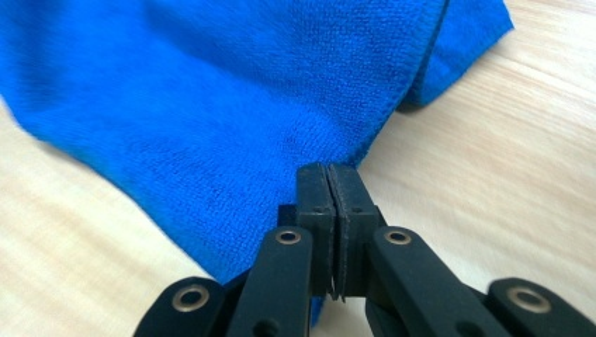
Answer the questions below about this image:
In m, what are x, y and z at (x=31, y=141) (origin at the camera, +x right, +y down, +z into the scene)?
(-0.130, -0.013, 0.148)

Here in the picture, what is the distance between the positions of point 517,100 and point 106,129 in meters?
0.190

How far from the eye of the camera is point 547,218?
0.116 meters

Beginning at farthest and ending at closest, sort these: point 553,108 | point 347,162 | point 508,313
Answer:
point 553,108 → point 347,162 → point 508,313

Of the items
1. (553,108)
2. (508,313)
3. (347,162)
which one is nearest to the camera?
(508,313)

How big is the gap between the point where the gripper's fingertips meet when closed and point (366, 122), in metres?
0.028

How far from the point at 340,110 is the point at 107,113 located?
113mm

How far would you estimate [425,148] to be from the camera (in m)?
0.132

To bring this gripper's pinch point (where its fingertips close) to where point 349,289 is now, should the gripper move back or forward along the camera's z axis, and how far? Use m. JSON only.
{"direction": "back", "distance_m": 0.037}

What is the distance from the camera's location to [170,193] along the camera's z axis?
10.8 centimetres

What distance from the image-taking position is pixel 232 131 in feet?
0.416

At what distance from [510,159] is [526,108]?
29mm

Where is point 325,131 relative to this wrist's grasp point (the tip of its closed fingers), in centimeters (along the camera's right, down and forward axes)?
(0.2, -2.0, 0.2)

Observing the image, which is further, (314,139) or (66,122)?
(66,122)

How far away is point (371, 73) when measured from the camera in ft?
0.376

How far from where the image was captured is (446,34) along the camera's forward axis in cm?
14.7

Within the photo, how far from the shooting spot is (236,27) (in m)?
0.136

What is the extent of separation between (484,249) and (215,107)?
0.122m

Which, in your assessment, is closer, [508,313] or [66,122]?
[508,313]

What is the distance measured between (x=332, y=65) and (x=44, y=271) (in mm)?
140

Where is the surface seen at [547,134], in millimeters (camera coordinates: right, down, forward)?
(108, -15, 131)

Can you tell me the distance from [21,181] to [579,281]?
0.229m

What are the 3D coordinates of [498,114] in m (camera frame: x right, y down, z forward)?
(0.091, -0.024, 0.137)

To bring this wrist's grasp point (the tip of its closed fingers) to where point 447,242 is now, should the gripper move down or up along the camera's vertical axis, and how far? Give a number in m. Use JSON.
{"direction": "down", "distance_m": 0.021}

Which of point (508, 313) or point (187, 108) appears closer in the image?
point (508, 313)

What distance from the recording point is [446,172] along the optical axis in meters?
0.127

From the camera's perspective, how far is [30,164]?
0.142m
